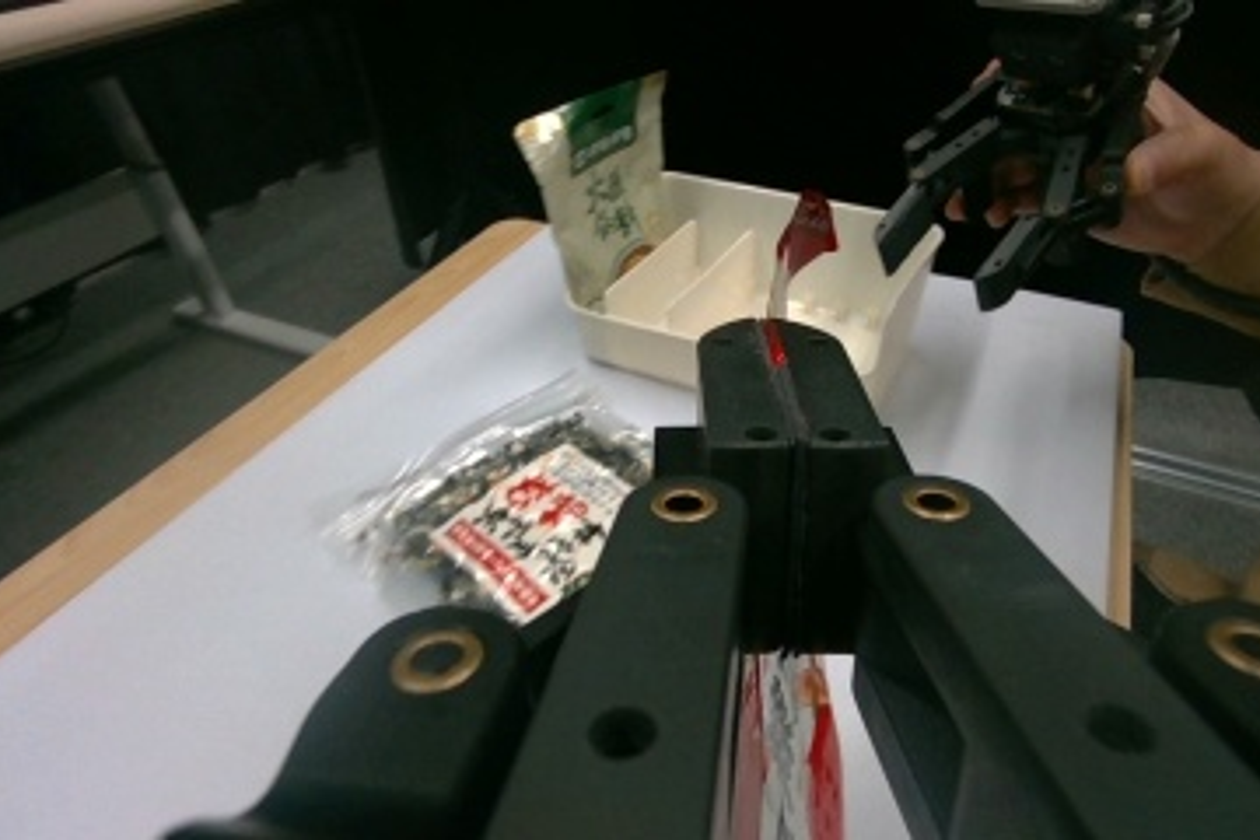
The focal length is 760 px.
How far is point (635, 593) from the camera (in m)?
0.07
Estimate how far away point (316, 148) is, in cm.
248.3
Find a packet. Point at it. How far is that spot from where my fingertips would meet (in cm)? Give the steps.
Where the fingertips would meet: pixel (747, 387), depth ≈ 10.8 cm
Packet: pixel (593, 141), depth ≈ 50.3 cm
Forward = object depth − fingertip depth = 50.3 − 10.8 = 39.5 cm
Right of the fingertips ≈ -8.5 cm
Down from the fingertips ≈ -18.0 cm
Distance = √(forward² + right² + down²) = √(39.5² + (-8.5)² + (-18.0)²) = 44.2 cm
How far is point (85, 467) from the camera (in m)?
1.44
